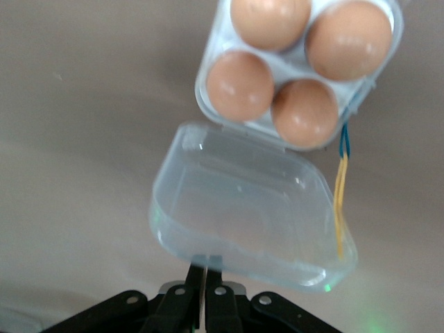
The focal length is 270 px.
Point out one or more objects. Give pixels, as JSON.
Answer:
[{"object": "clear lid", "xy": [246, 211]}]

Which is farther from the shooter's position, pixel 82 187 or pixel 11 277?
pixel 11 277

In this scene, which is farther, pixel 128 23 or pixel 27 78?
pixel 27 78

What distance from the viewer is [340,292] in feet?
1.233

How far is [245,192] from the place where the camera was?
234 mm

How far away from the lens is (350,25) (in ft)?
0.424

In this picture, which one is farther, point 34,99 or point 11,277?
point 11,277

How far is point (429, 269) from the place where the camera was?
33.2 cm

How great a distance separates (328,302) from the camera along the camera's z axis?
395mm

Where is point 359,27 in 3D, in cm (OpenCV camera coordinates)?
(6.5, -6.8, 12.8)

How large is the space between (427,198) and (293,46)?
21.8 centimetres

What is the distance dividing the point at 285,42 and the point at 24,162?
27.2cm

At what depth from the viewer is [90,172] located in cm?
27.1

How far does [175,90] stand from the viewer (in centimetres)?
21.4

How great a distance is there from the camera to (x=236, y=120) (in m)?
0.164

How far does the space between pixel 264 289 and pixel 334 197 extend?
0.699ft

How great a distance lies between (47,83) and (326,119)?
0.216 meters

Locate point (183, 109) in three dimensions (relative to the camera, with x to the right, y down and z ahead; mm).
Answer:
(-34, -50, 223)
